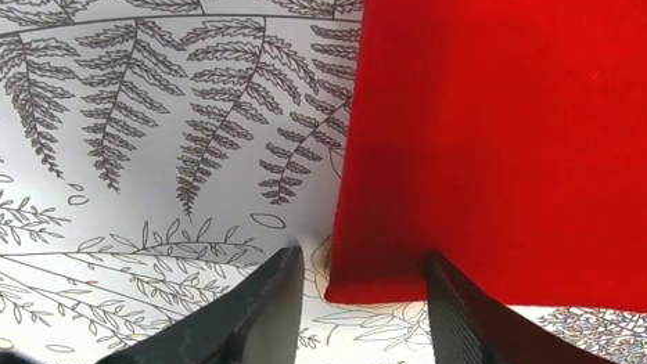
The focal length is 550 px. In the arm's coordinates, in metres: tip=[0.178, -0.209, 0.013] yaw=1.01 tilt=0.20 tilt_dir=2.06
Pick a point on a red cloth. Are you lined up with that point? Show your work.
Red cloth: pixel (586, 116)
Where the gripper would land: (359, 263)
Offset right in the image: about 0.050 m
Offset up in the image: about 0.047 m
Image right, in the arm's axes = (cos(yaw), sin(yaw)) = (cos(1.01), sin(1.01)) = (0.532, 0.847)
Image up, in the arm's axes = (-sin(yaw), cos(yaw)) = (-0.847, 0.532)
Move = offset right * image right + offset up * image up = 0.050 * (0.532, 0.847) + 0.047 * (-0.847, 0.532) = (-0.013, 0.067) m
New position = tip + move = (0.178, -0.209) + (-0.013, 0.067) = (0.165, -0.142) m
Distance to move = sqrt((-0.013)^2 + 0.067^2) = 0.068 m
Lined up (within 0.02 m)? 0.068 >= 0.02, so no
